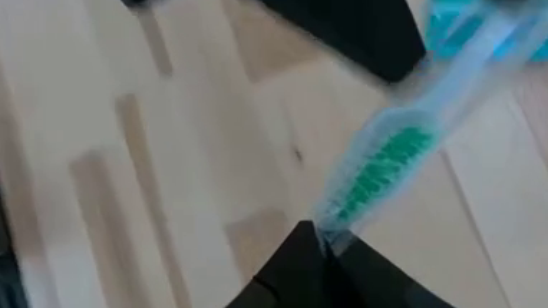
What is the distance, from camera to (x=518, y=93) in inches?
9.78

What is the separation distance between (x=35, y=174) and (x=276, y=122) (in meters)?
0.17

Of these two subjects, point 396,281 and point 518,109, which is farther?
point 518,109

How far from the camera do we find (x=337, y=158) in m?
0.27

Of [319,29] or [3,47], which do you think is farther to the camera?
[3,47]

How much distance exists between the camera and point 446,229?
0.25m

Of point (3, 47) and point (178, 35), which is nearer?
point (178, 35)

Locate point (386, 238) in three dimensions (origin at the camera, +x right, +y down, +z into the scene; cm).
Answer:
(6.2, 4.7, 25.5)

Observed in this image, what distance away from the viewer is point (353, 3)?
4.17 inches

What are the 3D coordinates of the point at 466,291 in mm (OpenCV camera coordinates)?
(102, 73, 244)

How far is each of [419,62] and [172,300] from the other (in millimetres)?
224

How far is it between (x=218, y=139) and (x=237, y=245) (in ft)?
0.21

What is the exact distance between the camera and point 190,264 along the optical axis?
10.96 inches

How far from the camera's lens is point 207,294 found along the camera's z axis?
0.27 m

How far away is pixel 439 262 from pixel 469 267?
0.01m

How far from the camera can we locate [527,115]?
0.809ft

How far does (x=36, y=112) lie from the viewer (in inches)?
12.29
